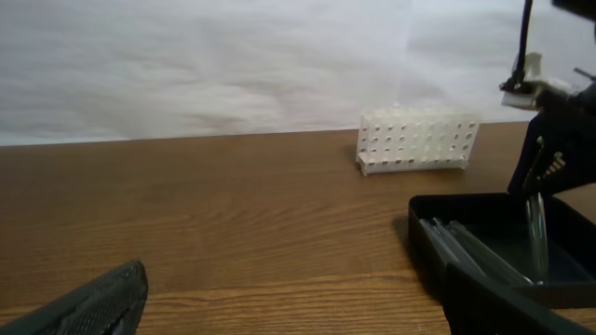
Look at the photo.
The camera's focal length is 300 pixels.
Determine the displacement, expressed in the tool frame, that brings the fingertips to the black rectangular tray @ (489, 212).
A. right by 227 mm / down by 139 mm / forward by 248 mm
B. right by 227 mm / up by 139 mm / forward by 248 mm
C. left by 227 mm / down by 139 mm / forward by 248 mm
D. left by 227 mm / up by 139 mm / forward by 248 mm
A
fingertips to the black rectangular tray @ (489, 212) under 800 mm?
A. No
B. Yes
B
